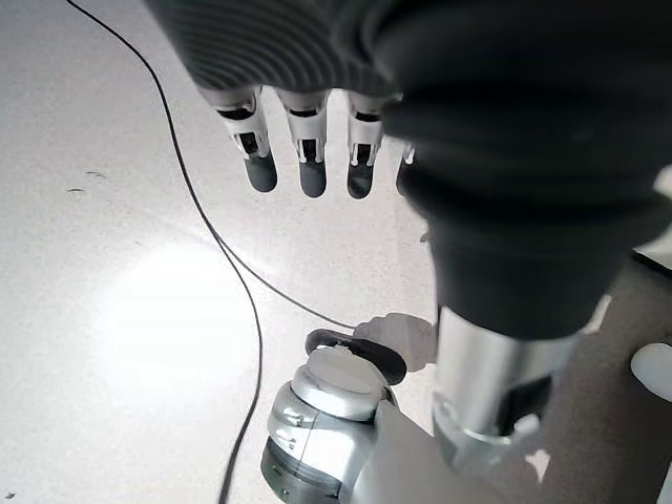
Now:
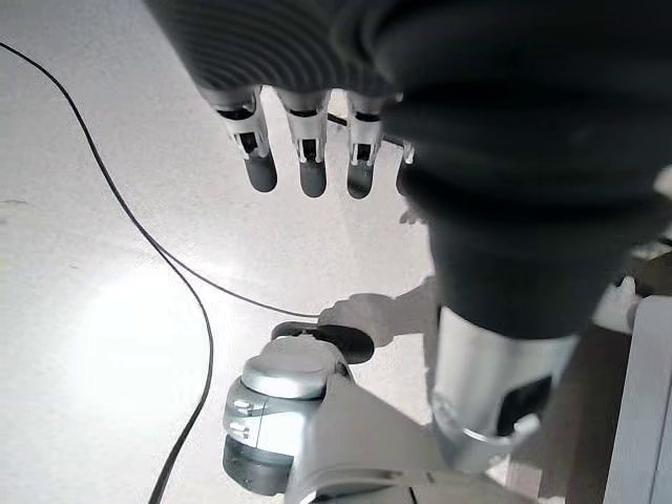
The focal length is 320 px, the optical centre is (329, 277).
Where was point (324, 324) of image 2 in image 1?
[360, 338]
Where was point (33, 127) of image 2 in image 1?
[123, 108]
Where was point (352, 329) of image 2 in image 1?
[386, 348]
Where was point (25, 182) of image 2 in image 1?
[108, 157]
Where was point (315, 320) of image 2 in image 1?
[351, 332]
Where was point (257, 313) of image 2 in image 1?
[300, 316]
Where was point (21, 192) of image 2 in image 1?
[103, 166]
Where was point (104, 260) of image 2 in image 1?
[165, 241]
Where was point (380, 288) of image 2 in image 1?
[422, 311]
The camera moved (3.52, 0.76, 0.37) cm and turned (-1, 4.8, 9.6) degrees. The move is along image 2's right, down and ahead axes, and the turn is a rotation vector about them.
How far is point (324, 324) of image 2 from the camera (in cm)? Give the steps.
In image 1: (360, 338)
Lens distortion: small
Corrected for the turn = (360, 338) rotated by (1, -4.8, -9.6) degrees = (342, 328)
Shift in x = 342 - 324 = 18 px
Pixels from centre = 342 - 329 = 13 px
Depth = (focal length * move right - pixels from centre * move ahead) / shift = (320 * 3.52 - 13 * 0.37) / 18 = (1126.4 - 4.81) / 18 = 1121.59 / 18 = 62.3 cm
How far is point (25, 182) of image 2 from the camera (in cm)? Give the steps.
In image 1: (108, 157)
Lens distortion: small
Corrected for the turn = (108, 157) rotated by (1, -4.8, -9.6) degrees = (45, 186)
Shift in x = 45 - 25 = 20 px
Pixels from centre = 45 - 329 = -284 px
Depth = (focal length * move right - pixels from centre * move ahead) / shift = (320 * 3.52 - (-284) * 0.37) / 20 = (1126.4 - (-105.08)) / 20 = 1231.48 / 20 = 61.6 cm
